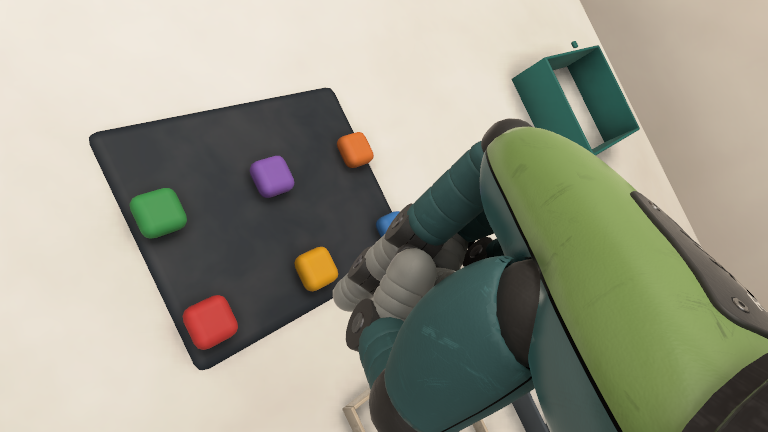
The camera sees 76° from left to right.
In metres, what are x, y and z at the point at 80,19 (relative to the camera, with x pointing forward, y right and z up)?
(0.344, -0.213, 0.138)

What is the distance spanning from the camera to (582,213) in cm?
9.7

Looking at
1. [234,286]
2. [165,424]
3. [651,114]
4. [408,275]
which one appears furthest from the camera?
[651,114]

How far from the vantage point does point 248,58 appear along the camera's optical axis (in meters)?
0.417

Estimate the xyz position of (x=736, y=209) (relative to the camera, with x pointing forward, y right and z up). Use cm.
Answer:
(93.0, 66.9, 1.2)

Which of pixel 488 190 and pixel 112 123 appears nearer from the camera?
pixel 488 190

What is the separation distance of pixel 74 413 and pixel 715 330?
0.316m

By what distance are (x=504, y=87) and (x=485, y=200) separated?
560mm

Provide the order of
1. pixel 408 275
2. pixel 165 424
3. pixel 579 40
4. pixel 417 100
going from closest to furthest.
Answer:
pixel 408 275 < pixel 165 424 < pixel 417 100 < pixel 579 40

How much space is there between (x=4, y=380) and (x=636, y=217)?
31.6cm

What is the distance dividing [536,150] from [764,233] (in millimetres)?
1039

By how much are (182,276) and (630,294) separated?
30.6 centimetres

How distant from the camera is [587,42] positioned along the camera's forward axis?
2.751 ft

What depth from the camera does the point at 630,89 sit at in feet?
3.247

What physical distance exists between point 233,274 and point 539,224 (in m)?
0.288

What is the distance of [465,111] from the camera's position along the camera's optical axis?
1.889 feet

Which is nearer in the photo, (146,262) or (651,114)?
(146,262)

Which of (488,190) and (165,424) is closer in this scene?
(488,190)

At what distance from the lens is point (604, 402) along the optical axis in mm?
73

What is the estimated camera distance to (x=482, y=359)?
97 millimetres

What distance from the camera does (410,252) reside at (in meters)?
0.154

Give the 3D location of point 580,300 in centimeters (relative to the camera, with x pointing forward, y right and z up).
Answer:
(8.3, 3.3, -1.4)

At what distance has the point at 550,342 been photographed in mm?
85
